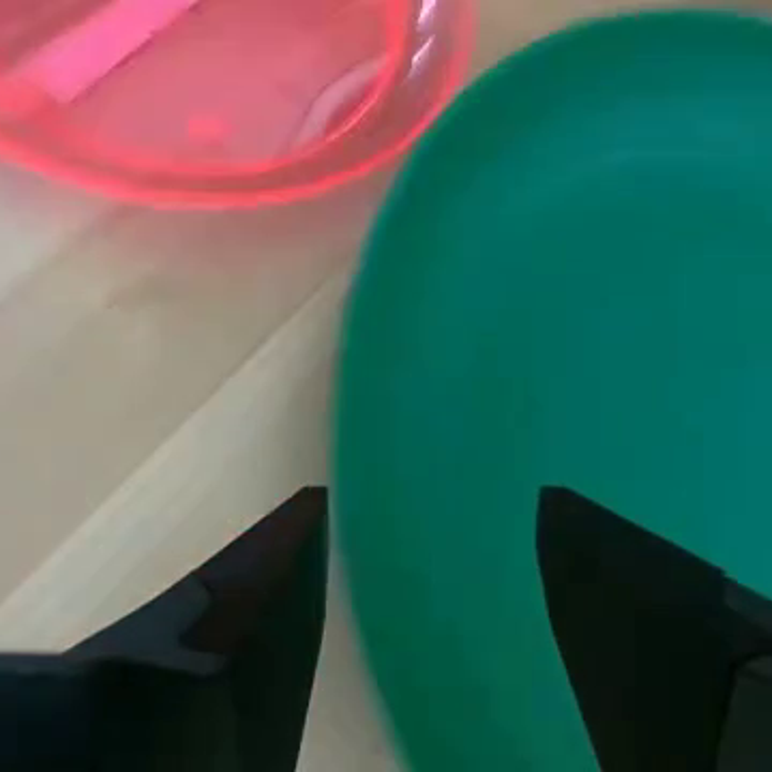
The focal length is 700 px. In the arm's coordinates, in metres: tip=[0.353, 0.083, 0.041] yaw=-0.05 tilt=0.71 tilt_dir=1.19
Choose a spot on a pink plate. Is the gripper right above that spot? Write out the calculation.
Pink plate: pixel (170, 88)
Where the gripper would land: (352, 546)
Error right in the picture ~ -0.050 m
Error up in the picture ~ 0.114 m
Picture right, in the arm's axes = (cos(yaw), sin(yaw)) = (cos(-0.05), sin(-0.05)) = (0.999, -0.050)
Picture up, in the arm's axes = (-sin(yaw), cos(yaw)) = (0.050, 0.999)
Move = error right * picture right + error up * picture up = -0.050 * (0.999, -0.050) + 0.114 * (0.050, 0.999) = (-0.044, 0.116) m
Target = tip + move = (0.353, 0.083) + (-0.044, 0.116) = (0.309, 0.199) m
Distance to move = sqrt((-0.044)**2 + 0.116**2) = 0.124 m
Lined up (within 0.02 m)? 0.124 >= 0.02, so no
